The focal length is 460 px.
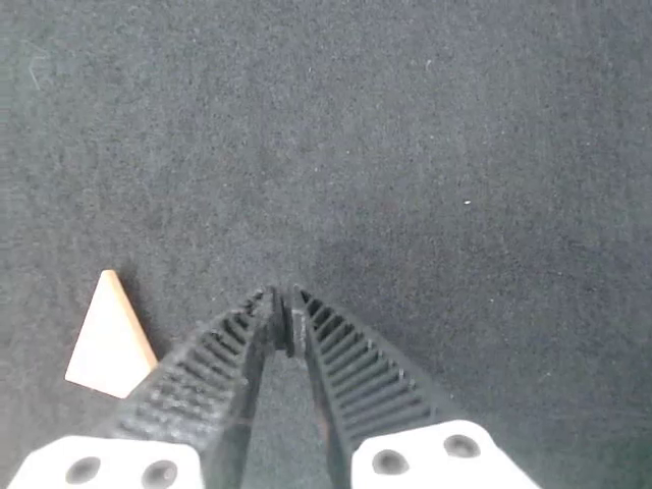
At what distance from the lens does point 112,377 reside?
0.481 feet

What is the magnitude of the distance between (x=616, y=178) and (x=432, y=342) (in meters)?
0.079

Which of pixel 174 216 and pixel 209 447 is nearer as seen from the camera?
pixel 209 447

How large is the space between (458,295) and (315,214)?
0.053 meters

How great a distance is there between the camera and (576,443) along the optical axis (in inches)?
5.76

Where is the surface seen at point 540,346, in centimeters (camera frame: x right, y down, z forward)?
(7.0, 3.5, 14.8)

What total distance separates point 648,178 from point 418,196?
74mm

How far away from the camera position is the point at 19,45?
0.156 m

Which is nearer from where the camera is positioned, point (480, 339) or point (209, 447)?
point (209, 447)

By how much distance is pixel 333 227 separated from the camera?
151 mm

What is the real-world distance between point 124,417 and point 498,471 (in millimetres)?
63

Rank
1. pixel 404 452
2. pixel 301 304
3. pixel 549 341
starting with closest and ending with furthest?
pixel 404 452 → pixel 301 304 → pixel 549 341

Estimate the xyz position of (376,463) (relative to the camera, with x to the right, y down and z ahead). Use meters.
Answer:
(0.009, 0.036, 0.074)

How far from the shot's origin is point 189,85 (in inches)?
6.04

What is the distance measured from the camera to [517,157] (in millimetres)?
150

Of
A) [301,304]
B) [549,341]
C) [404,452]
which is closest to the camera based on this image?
[404,452]

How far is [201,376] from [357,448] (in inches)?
1.34

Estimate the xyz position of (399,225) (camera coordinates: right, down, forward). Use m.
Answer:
(0.026, -0.004, 0.150)

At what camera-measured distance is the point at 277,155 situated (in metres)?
0.152

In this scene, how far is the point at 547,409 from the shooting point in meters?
0.147

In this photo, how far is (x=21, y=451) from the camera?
15.2cm

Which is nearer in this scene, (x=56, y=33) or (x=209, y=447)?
(x=209, y=447)

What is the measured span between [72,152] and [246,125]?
0.191 feet
